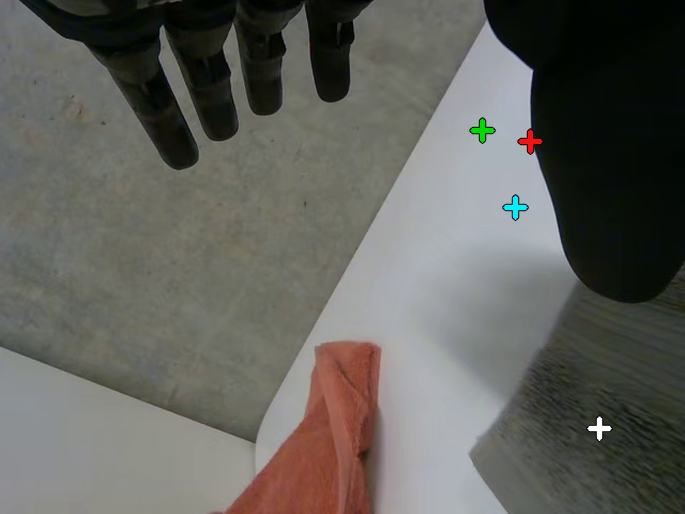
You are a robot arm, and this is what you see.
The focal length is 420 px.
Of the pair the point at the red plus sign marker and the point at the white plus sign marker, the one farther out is the point at the red plus sign marker.
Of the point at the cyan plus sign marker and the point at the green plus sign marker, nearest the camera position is the point at the cyan plus sign marker.
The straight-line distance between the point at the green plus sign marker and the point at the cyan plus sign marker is 0.150 metres.
